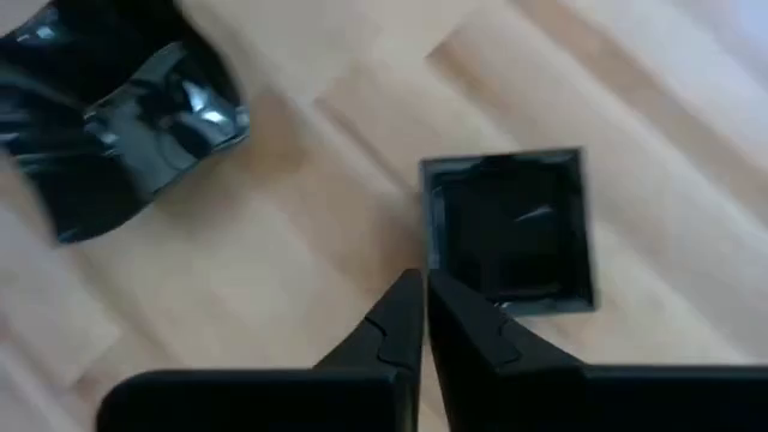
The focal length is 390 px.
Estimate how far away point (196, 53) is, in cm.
15.1
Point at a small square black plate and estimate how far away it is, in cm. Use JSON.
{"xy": [502, 198], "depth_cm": 15.4}
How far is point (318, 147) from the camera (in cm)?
17.0
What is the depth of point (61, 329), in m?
0.173
